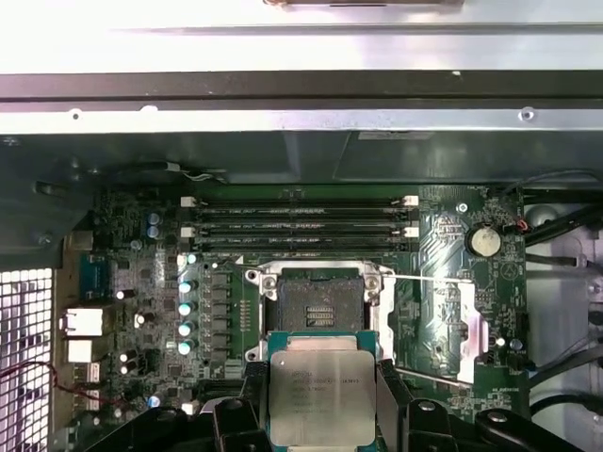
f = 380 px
### What depth would a depth sensor at the camera report for the cpu cover seen at (470, 330) in mm? Number only.
211

### How far do you reckon the cpu cover seen at (470, 330) is from the thin lever rod seen at (443, 279) in mm? Number only.
51

### I need to know if the surface at (323, 212) is closer than 130 millimeters to the camera. True or false?
False.

### The thin lever rod seen at (443, 279) is how far from the camera in mm? Number only.
256

### closer one? the surface at (400, 180) / the surface at (192, 103)
surface at (192, 103)

### What distance separates the surface at (425, 275) from the camera in mm? Number only.
258

